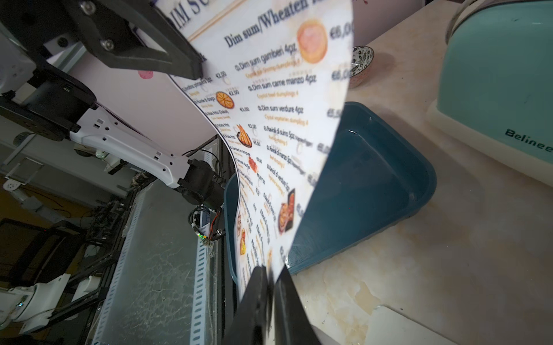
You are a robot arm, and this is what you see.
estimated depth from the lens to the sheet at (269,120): 114 mm
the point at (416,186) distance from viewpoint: 304 mm
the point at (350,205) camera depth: 360 mm
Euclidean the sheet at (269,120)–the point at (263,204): 53 mm
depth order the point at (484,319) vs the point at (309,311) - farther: the point at (309,311)
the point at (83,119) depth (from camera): 324 mm
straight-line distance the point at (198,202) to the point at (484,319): 476 mm
